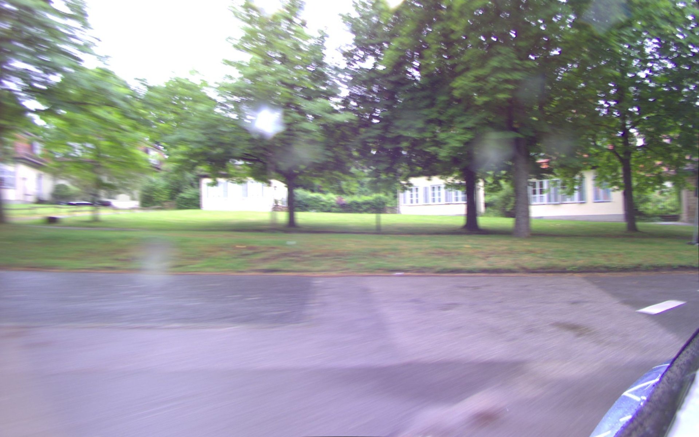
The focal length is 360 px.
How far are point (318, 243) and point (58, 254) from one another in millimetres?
7350

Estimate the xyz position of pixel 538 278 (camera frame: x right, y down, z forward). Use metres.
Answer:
(4.82, 1.53, 9.01)

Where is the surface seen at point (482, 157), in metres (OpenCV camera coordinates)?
(6.86, -2.73, 18.04)

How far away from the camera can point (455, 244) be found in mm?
11276

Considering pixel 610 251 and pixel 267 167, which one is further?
pixel 267 167

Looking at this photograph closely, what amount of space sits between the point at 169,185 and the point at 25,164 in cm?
1390

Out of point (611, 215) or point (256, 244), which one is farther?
point (611, 215)

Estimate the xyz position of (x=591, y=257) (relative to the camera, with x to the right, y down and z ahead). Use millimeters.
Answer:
(7232, 1222, 10621)

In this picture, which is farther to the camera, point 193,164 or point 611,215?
point 611,215

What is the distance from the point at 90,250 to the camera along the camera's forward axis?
10.5 m

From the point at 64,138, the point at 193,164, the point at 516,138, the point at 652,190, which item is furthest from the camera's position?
the point at 652,190

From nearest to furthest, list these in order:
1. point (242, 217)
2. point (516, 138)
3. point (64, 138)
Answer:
1. point (516, 138)
2. point (64, 138)
3. point (242, 217)

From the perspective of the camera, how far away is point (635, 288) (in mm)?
7617

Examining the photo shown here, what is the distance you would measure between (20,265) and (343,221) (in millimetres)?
14603

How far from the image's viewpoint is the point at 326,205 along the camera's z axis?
1452 inches

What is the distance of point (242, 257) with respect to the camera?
10.2 meters

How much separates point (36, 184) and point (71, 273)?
40.8m

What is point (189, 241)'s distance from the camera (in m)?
11.0

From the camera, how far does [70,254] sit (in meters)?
10.3

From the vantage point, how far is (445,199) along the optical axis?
3310 cm

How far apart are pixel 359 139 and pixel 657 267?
449 inches

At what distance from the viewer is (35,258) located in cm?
1005

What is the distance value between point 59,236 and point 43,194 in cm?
3909
